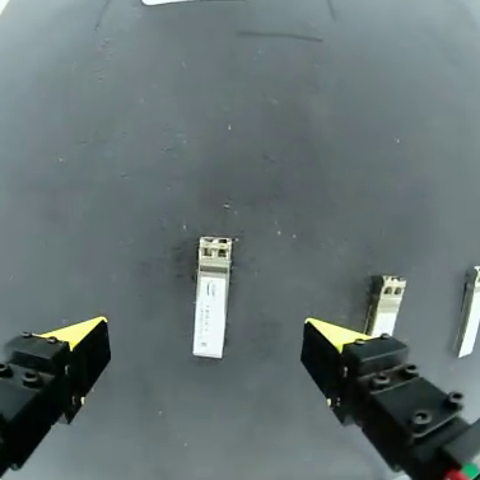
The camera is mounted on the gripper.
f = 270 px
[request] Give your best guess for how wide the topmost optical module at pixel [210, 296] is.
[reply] 14 mm
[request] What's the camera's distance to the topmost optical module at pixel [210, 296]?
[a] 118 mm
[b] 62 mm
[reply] a
